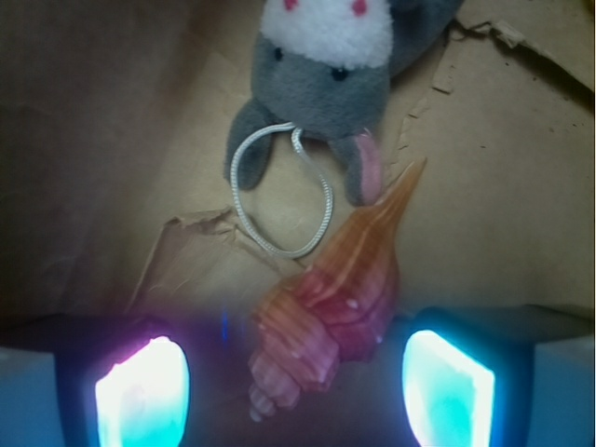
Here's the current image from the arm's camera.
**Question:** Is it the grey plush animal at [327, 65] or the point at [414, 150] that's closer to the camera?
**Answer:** the grey plush animal at [327, 65]

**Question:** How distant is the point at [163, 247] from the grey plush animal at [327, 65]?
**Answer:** 7.7 cm

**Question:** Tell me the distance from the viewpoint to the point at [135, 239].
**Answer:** 10.4 cm

